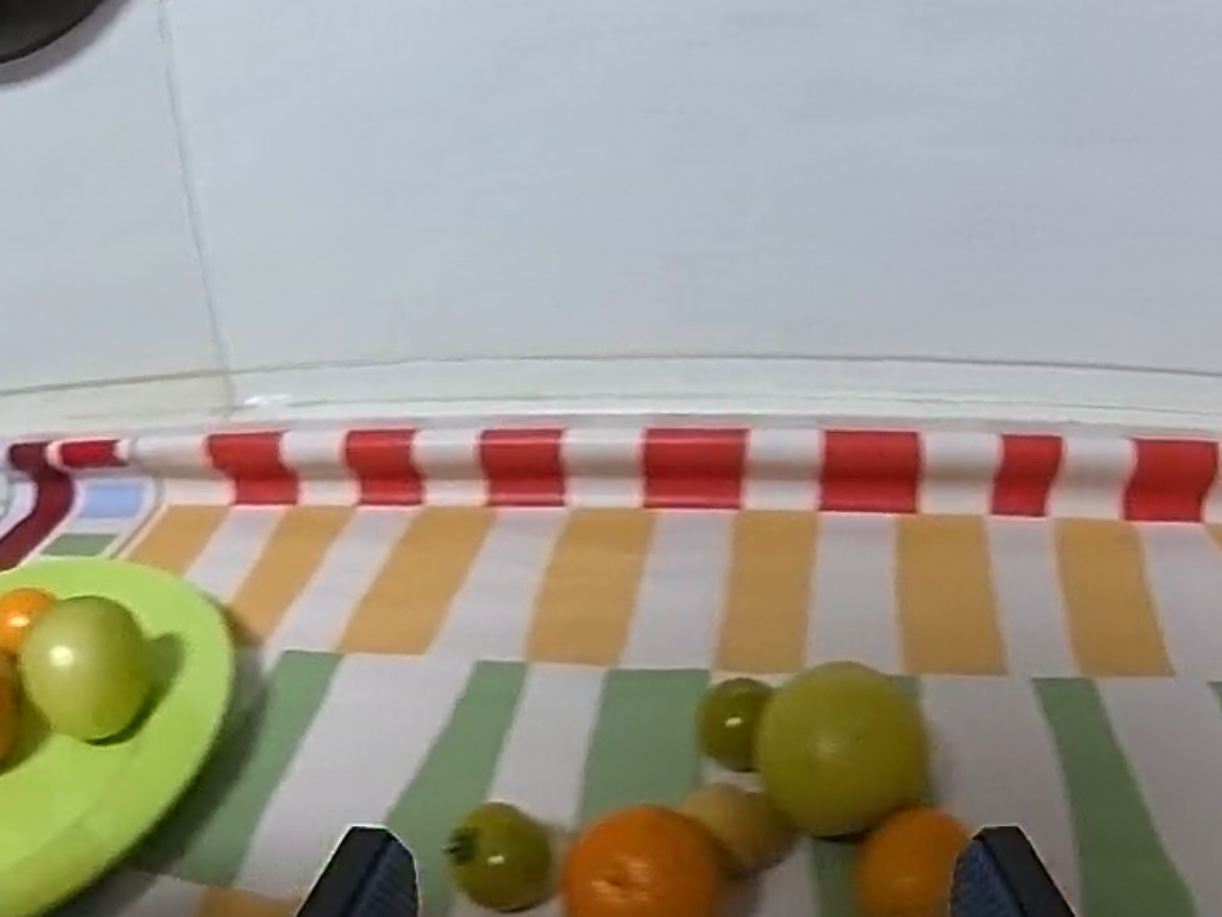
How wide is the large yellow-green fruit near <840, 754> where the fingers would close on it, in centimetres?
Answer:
4.6 cm or so.
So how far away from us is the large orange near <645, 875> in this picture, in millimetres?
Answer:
Roughly 243 mm from the viewpoint.
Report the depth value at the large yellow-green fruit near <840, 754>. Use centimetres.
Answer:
About 26.8 cm from the camera.
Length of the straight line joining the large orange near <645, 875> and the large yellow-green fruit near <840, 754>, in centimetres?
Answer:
I'd say 6.2 cm.
